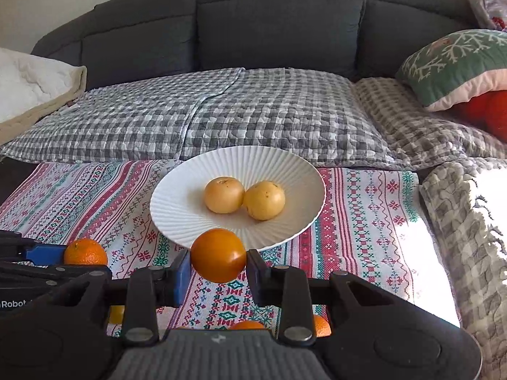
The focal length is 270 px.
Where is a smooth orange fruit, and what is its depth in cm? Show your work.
Position in the image: (217, 253)
Endpoints: (199, 236), (237, 275)
Size in the image = √((237 - 199)² + (275 - 236)²) = 54 px
True size ≈ 2.9 cm
Distance = focal length · true size / size in the image = 270 · 2.9 / 54 = 14.5 cm
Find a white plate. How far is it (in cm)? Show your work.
Position in the image: (179, 211)
Endpoints: (152, 194), (324, 200)
Size in the image = √((324 - 152)² + (200 - 194)²) = 172 px
True size ≈ 21.0 cm
Distance = focal length · true size / size in the image = 270 · 21.0 / 172 = 33.0 cm
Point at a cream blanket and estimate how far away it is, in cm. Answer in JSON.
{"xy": [6, 89], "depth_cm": 91.0}
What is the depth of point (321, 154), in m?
0.379
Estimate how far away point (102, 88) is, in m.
0.981
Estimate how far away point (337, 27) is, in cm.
65.9
